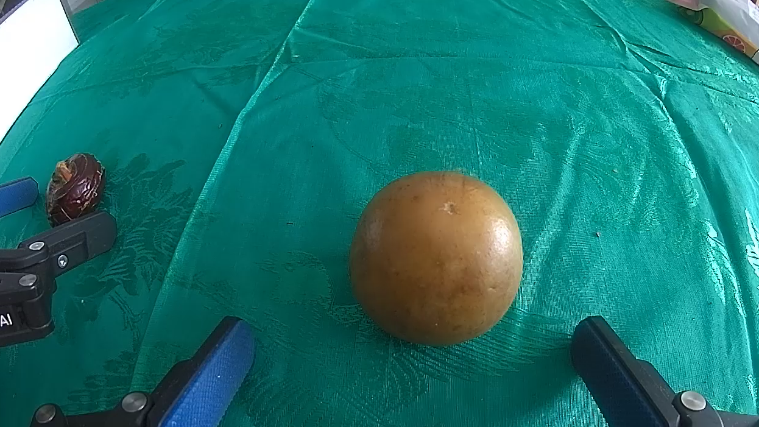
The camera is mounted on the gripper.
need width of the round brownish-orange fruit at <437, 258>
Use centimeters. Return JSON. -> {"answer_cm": 4.5}
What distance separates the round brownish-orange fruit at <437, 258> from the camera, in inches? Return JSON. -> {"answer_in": 3.4}
